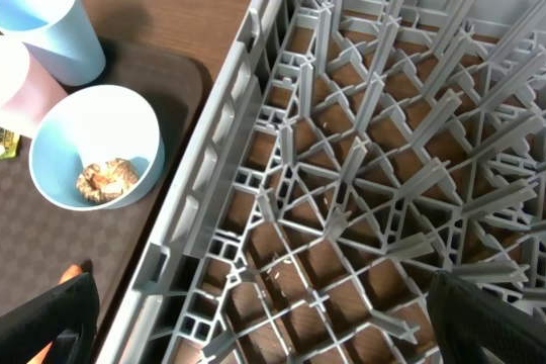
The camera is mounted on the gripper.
Q1. After turning the printed photo 180 degrees, which side of the light blue cup at [100, 127] is the pink cup at [3, 91] on, left or right?
A1. right

Q2. Should a person facing the camera turn right to look at the light blue cup at [100, 127]?
A2. yes

